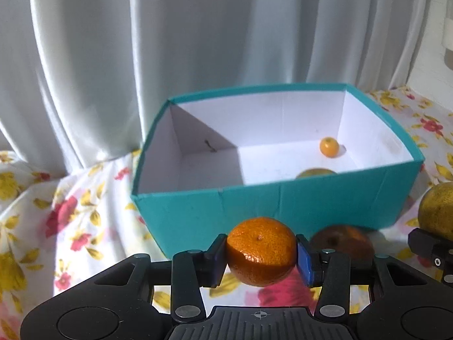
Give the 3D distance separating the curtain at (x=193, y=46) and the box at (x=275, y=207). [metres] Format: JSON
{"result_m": 0.307}
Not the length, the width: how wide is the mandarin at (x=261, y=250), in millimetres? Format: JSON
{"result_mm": 36}
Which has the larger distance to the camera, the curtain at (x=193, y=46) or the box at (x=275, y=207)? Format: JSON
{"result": "curtain"}
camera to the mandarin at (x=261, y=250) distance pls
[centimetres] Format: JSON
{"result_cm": 12.0}
